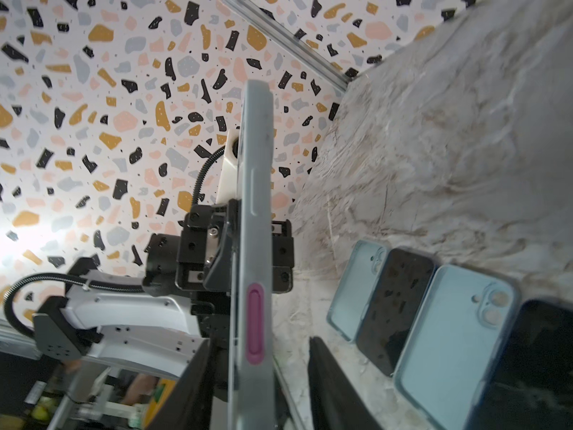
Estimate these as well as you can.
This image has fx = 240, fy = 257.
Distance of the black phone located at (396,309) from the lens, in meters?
About 0.334 meters
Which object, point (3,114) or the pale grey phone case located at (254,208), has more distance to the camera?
Point (3,114)
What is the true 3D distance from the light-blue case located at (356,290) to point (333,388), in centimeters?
About 36.1 centimeters
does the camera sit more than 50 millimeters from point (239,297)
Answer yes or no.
Yes
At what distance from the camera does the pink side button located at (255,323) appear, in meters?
About 0.071 meters
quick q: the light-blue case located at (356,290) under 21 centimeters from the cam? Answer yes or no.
No
